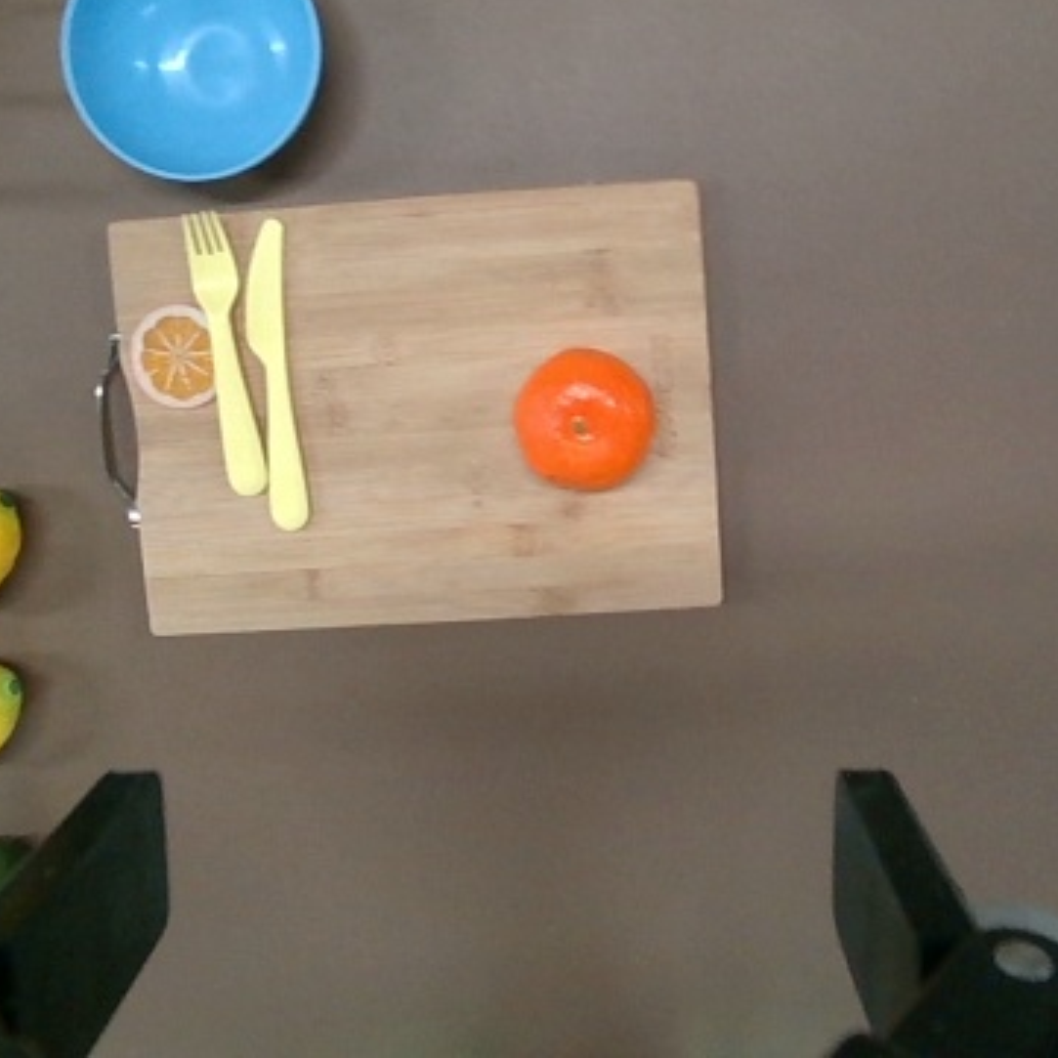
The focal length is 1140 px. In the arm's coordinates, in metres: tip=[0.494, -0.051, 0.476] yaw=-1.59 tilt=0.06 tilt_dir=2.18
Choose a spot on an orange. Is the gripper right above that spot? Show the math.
Orange: at (581, 411)
Spot straight below the gripper: (597, 388)
Gap right in the picture ≈ -0.008 m
Gap up in the picture ≈ -0.011 m
Picture right, in the arm's axes = (cos(yaw), sin(yaw)) = (cos(-1.59), sin(-1.59)) = (-0.019, -1.000)
Picture up, in the arm's axes = (-sin(yaw), cos(yaw)) = (1.000, -0.019)
Move = gap right · picture right + gap up · picture up = -0.008 · (-0.019, -1.000) + (-0.011) · (1.000, -0.019) = (-0.011, 0.008) m
Target = tip + move = (0.494, -0.051) + (-0.011, 0.008) = (0.483, -0.043) m
Length of the move = √((-0.011)² + 0.008²) = 0.014 m
Lined up (within 0.02 m)? 0.014 < 0.02, so yes
